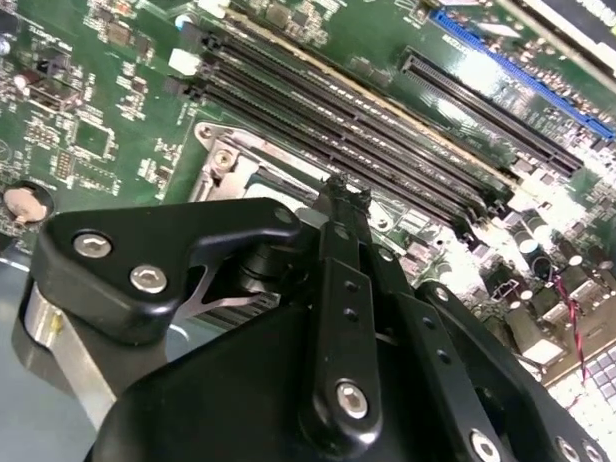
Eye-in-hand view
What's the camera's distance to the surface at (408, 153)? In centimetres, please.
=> 17.3
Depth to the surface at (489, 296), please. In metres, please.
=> 0.207
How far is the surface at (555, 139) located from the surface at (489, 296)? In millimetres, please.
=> 84
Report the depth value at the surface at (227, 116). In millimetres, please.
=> 172
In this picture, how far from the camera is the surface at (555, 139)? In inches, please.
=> 6.7
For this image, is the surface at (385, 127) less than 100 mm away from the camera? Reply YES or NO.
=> NO
